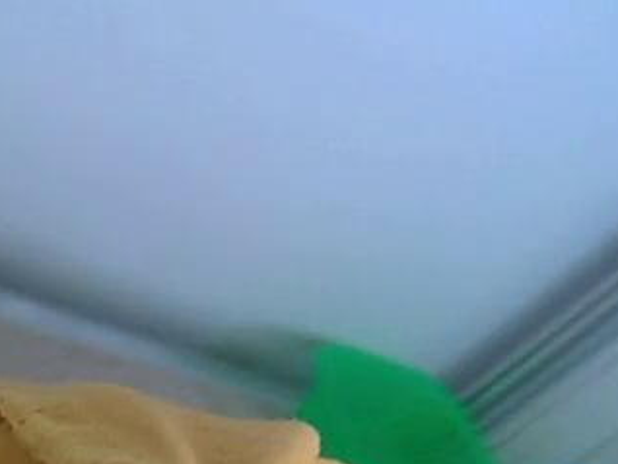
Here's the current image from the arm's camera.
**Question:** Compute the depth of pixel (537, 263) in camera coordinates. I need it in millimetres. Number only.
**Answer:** 1006

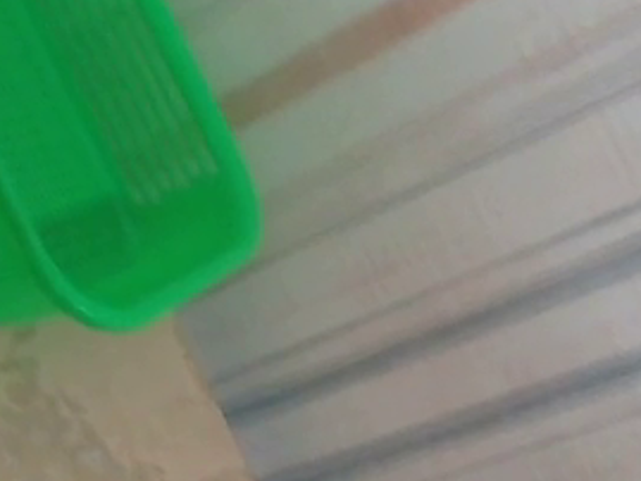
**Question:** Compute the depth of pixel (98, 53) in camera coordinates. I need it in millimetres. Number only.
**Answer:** 683

